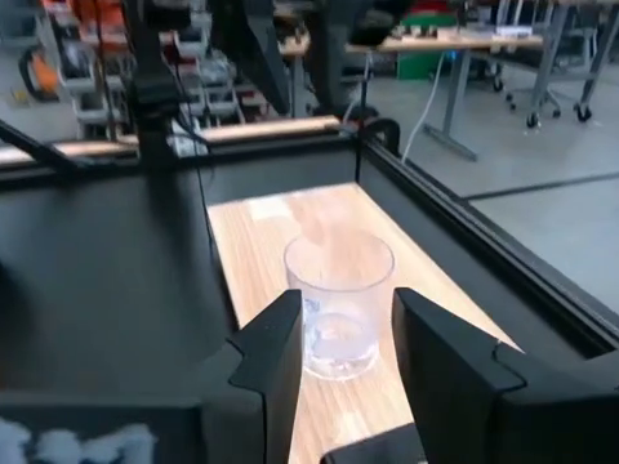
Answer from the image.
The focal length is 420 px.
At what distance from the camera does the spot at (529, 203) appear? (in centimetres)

The distance between the lens and the spot at (529, 203) is 236 cm.

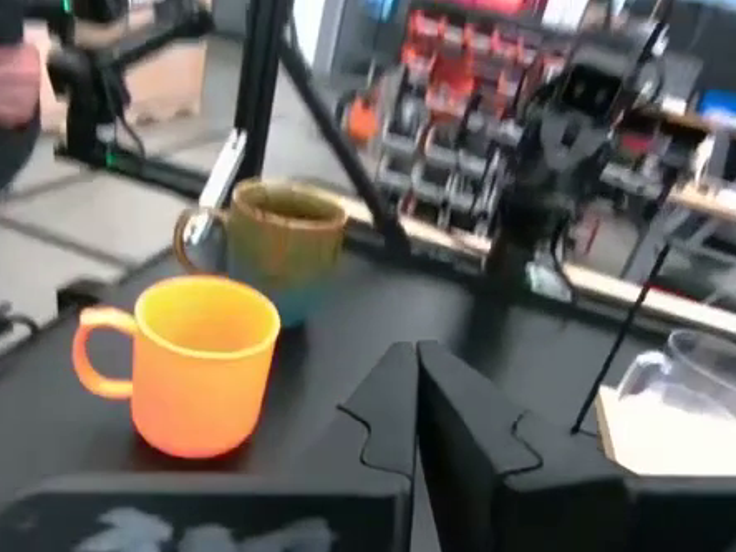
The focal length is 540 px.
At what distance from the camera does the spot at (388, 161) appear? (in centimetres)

The distance between the lens and the spot at (388, 161) is 227 cm.

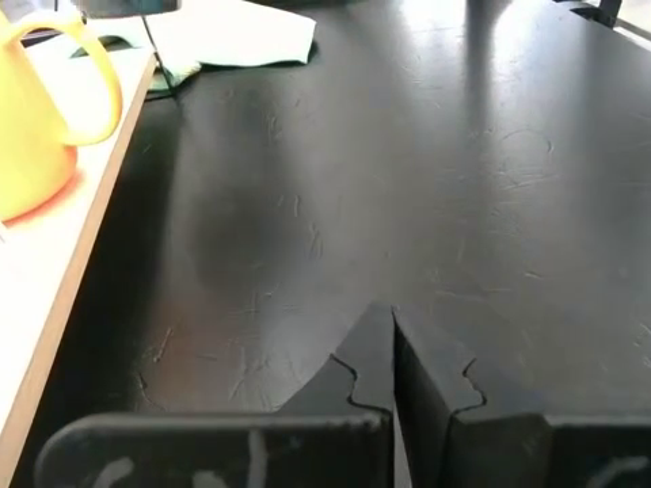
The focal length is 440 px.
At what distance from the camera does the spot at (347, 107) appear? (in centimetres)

The distance between the lens and the spot at (347, 107) is 35 cm.

